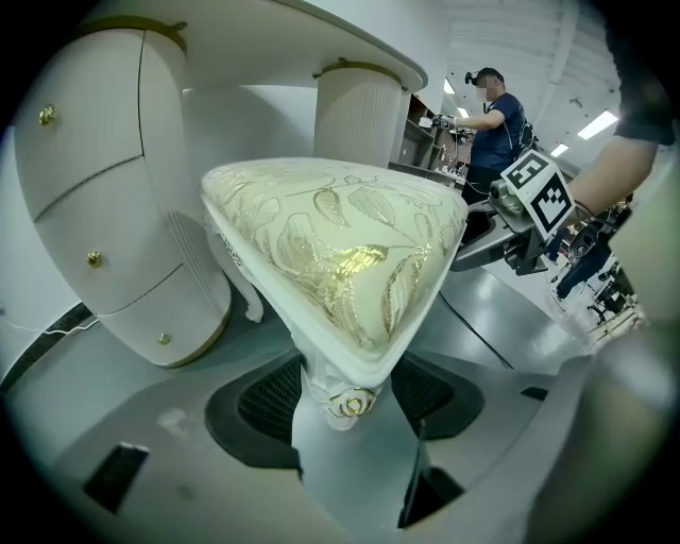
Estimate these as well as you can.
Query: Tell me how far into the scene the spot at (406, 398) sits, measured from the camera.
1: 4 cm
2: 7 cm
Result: 2
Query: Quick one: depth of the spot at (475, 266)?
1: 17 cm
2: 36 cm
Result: 1
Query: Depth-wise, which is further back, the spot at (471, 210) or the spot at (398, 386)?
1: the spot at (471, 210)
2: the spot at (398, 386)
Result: 1
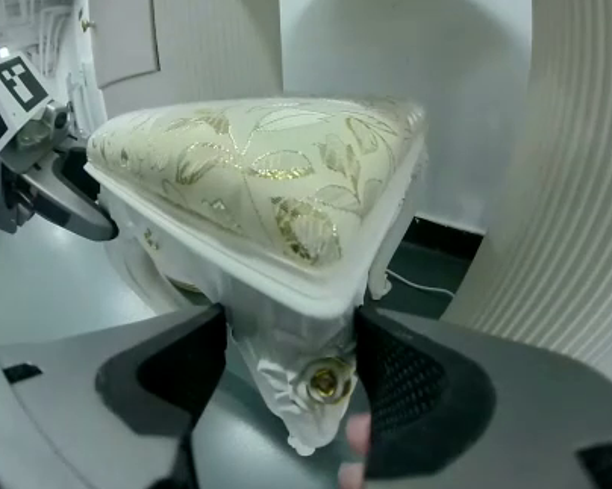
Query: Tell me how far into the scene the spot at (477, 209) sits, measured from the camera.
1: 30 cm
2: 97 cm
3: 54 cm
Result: 3
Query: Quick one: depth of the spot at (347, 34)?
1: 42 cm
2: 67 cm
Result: 1
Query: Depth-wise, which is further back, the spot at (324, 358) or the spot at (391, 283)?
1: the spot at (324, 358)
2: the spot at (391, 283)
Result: 2
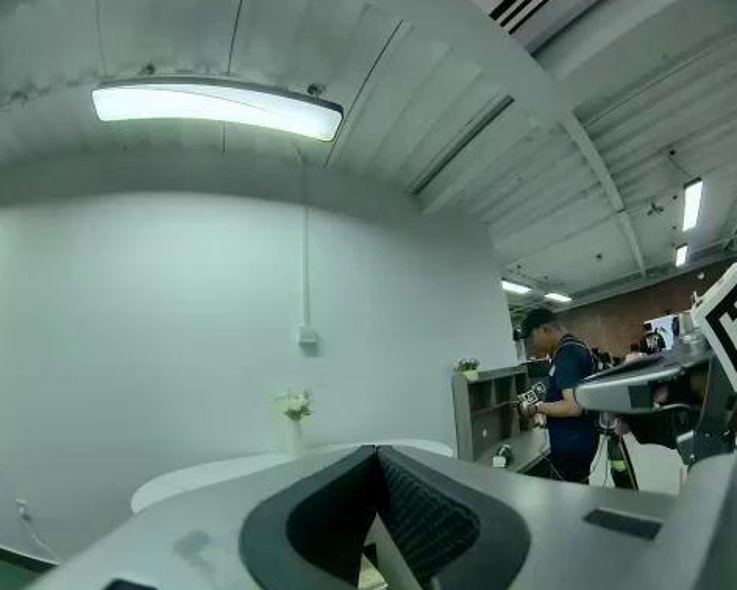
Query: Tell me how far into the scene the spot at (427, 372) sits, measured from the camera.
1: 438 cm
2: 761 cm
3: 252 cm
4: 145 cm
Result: 4
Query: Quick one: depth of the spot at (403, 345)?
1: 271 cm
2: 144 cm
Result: 2
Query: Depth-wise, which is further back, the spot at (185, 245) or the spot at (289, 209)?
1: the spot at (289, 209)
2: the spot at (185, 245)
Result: 1
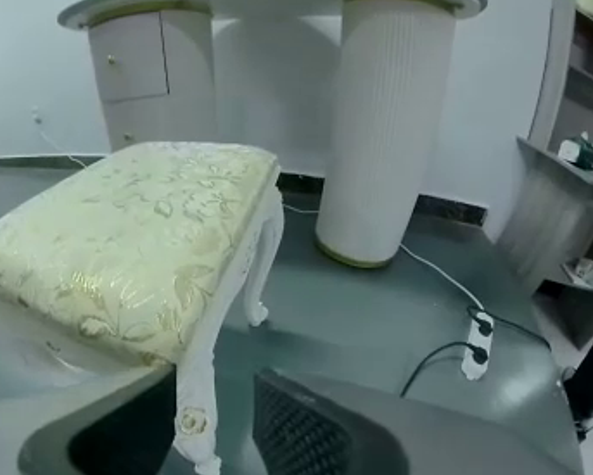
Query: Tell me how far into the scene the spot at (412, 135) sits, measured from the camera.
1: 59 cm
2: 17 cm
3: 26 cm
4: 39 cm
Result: 1
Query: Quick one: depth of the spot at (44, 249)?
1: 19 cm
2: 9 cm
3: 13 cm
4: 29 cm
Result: 3
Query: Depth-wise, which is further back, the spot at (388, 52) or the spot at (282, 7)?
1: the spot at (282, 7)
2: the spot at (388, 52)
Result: 1
